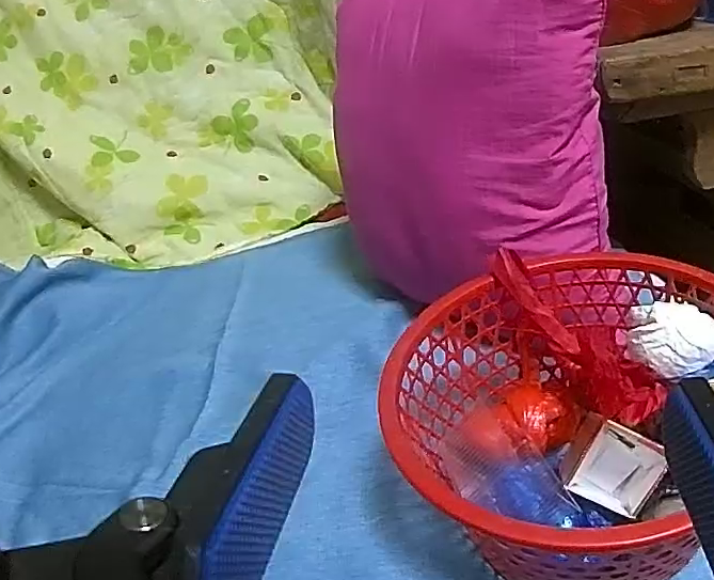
Give a pixel on a crumpled white paper wad, and its distance along the optical axis in mm. (Use none if it's out of view.)
(675, 340), 345 millimeters
If I'm looking through this camera, how far away is the small white carton, in mm? No need to be exact. (Use none if it's out of view.)
Approximately 343 millimeters
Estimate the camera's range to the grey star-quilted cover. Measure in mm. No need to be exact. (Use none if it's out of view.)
none
If you measured from the camera, would the point at (121, 140) or the point at (589, 128) be closer?
The point at (589, 128)
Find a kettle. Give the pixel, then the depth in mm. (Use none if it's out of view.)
none
Roughly how much farther back than the point at (614, 443) is the point at (533, 369), in mm? No need to be exact.
Approximately 105 millimeters
